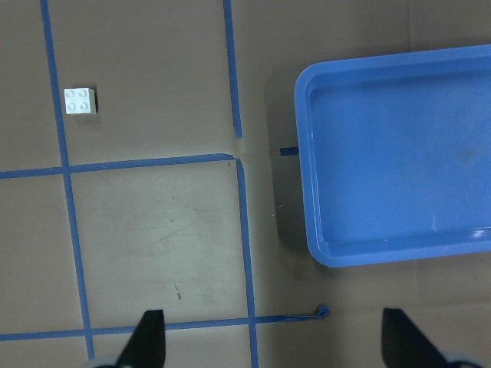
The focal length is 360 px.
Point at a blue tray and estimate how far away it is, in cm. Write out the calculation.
Position in the image: (394, 126)
Opposite edges: (391, 55), (409, 259)
Span in pixels = √((409 - 391)² + (259 - 55)²) = 205 px
Physical span ≈ 26.7 cm
Distance = focal length × physical span / span in pixels = 360 × 26.7 / 205 = 46.9 cm
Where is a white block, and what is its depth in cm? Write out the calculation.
Position in the image: (79, 99)
Opposite edges: (65, 101), (94, 101)
Span in pixels = 94 - 65 = 29 px
Physical span ≈ 3.7 cm
Distance = focal length × physical span / span in pixels = 360 × 3.7 / 29 = 45.9 cm
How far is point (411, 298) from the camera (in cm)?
51.6
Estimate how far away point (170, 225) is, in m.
0.51
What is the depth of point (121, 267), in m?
0.52
